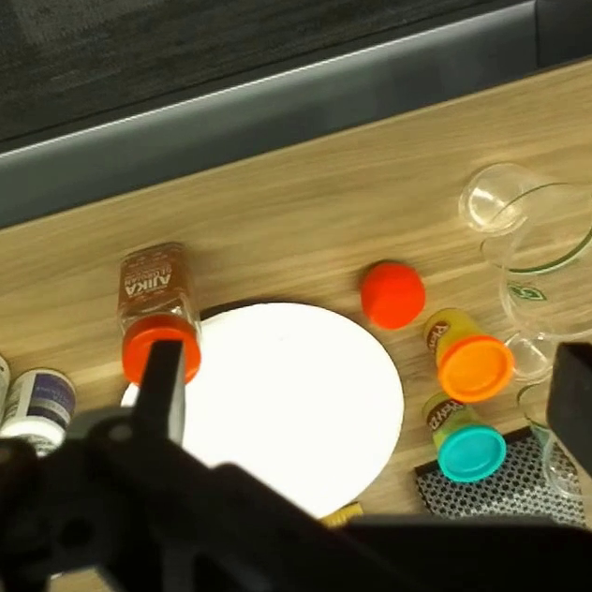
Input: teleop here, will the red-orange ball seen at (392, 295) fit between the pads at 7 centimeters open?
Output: Yes
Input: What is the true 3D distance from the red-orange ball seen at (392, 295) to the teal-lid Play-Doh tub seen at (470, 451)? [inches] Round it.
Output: About 6 inches
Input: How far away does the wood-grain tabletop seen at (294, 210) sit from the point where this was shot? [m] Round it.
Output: About 0.46 meters
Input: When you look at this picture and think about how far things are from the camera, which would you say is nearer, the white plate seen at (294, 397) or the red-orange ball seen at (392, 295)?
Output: The red-orange ball
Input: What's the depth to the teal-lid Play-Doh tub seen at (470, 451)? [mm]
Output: About 512 millimeters
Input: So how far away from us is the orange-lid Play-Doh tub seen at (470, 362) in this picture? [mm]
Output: About 474 millimeters
